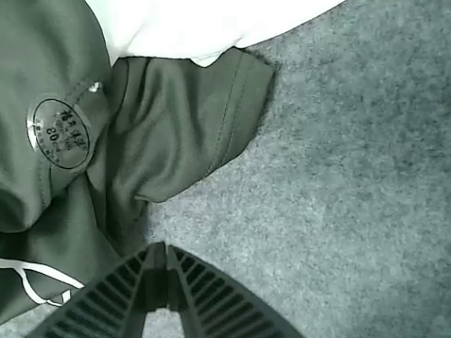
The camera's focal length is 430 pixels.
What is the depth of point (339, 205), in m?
0.22
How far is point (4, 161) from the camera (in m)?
0.18
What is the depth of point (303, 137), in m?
0.22
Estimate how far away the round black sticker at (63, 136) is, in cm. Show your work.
Actual size ~ 3.0 cm
Opposite edges: (34, 110), (88, 158)
Size in pixels = sqrt((88 - 34)**2 + (158 - 110)**2) = 72 px
Distance from the camera = focal length * actual size / size in pixels = 430 * 3.0 / 72 = 17.9 cm
